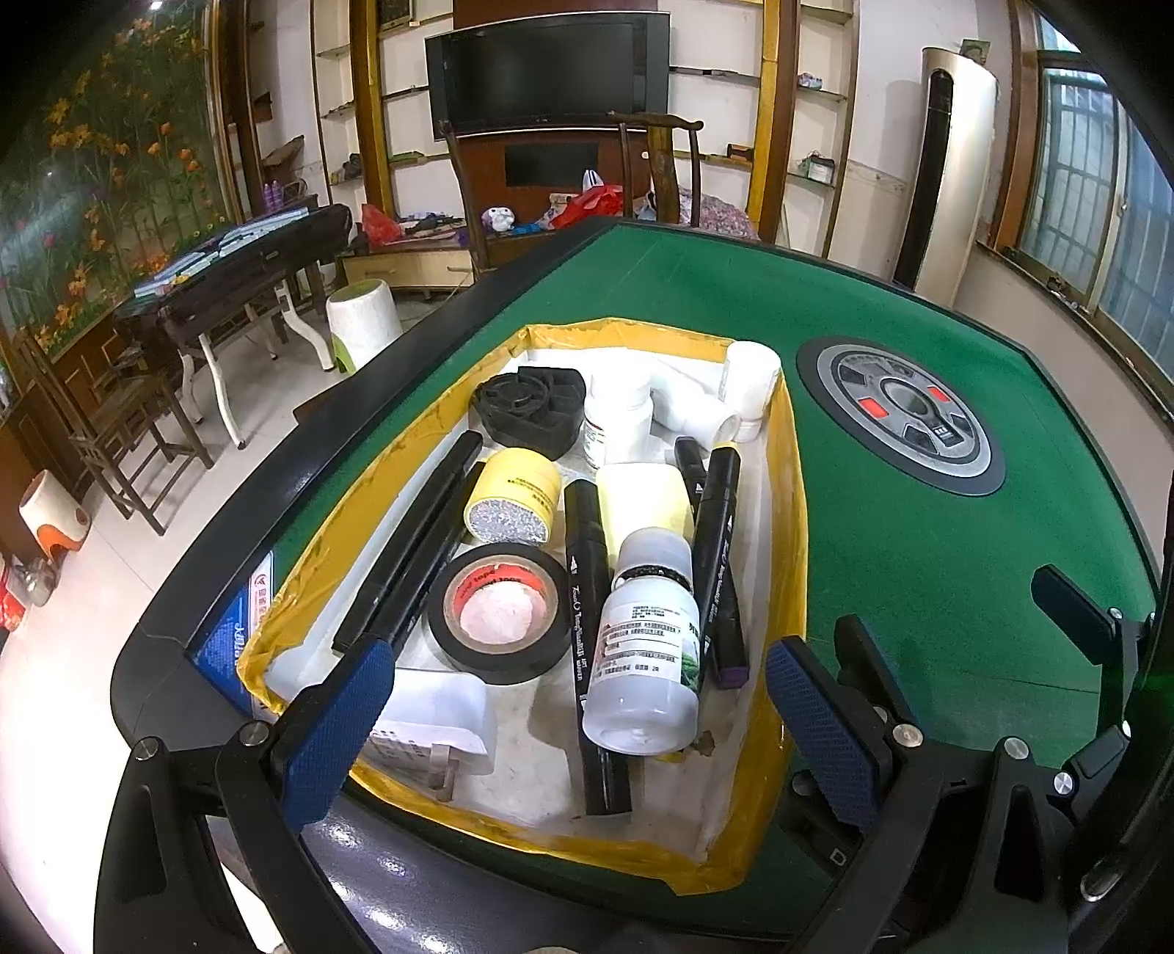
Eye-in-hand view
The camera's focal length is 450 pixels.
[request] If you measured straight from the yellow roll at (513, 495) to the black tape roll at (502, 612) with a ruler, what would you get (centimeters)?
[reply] 5.2cm.
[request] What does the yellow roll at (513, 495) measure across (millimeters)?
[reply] 39mm.
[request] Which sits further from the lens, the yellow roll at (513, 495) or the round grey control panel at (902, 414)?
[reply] The round grey control panel.
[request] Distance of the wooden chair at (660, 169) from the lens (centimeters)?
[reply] 123.7cm.
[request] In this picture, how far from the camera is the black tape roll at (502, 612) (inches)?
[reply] 7.7in.
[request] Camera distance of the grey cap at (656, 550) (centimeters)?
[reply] 16.3cm.
